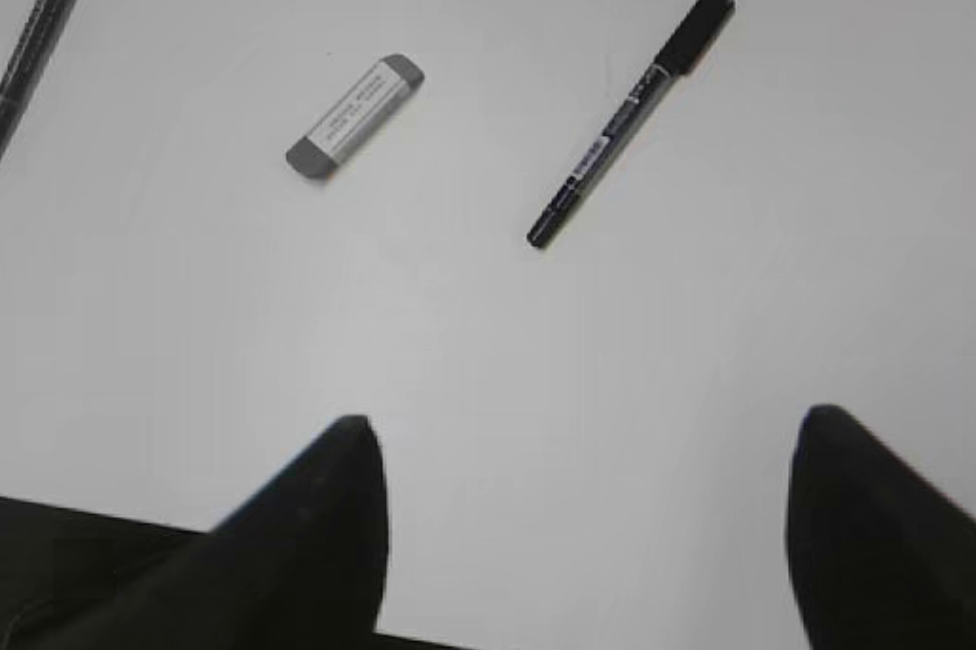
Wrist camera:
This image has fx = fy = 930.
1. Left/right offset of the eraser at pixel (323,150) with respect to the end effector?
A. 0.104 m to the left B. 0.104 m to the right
A.
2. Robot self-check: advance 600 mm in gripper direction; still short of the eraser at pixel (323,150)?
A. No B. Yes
A.
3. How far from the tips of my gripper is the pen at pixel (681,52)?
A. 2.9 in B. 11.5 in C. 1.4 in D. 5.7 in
B.
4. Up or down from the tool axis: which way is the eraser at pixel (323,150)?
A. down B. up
A.
